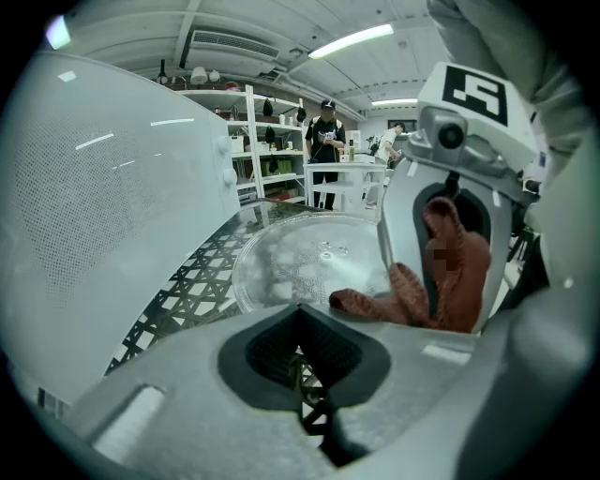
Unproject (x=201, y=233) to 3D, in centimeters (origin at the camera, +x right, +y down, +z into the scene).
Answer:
(-16.1, -0.6, 20.9)

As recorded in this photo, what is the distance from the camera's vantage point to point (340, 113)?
140.27 inches

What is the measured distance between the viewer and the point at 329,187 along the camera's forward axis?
1232mm

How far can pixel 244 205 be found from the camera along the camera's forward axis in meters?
0.490

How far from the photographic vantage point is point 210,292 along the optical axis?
15.8 centimetres

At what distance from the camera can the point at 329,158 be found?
1601mm

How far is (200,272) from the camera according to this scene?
191 mm

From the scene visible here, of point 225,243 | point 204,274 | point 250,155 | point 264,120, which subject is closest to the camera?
point 204,274

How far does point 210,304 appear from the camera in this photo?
5.59 inches

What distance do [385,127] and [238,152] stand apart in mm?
5241

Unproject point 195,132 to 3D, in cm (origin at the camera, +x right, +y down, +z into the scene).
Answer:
(-17.0, -17.5, 17.1)

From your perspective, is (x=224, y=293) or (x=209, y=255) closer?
(x=224, y=293)

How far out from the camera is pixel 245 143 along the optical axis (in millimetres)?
1899

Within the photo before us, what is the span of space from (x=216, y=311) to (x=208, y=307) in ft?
0.045

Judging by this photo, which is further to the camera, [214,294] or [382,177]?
[382,177]

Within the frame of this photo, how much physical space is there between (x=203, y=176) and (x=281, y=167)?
7.910 ft

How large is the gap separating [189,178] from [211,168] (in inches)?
2.82
